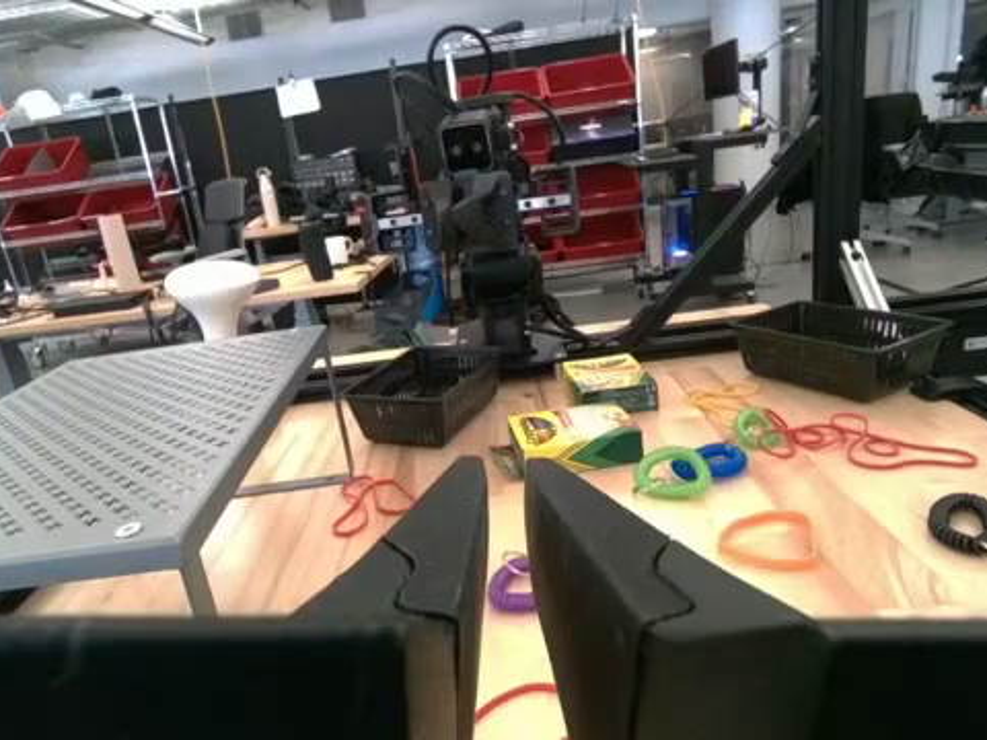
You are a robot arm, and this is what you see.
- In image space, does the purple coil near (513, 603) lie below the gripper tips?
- yes
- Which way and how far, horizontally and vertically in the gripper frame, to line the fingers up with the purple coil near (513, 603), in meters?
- 0.027 meters to the right, then 0.202 meters down
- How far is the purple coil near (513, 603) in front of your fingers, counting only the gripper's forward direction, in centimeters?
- 22.4 centimeters
